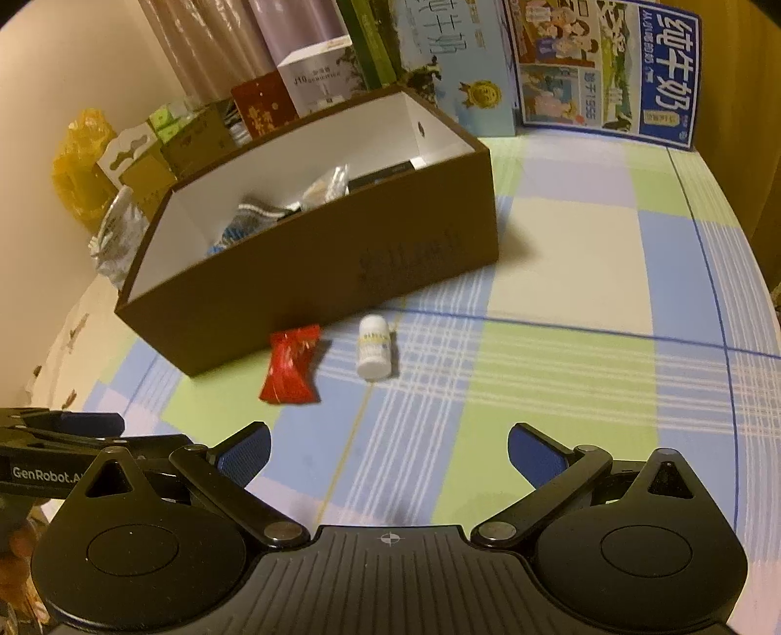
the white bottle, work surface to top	2.3 centimetres
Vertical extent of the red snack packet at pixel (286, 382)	2.7 centimetres
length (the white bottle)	5.5 centimetres
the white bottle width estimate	2.6 centimetres
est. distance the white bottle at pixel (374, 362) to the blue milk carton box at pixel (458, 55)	41.5 centimetres
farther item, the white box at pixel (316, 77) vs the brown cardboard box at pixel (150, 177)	The brown cardboard box
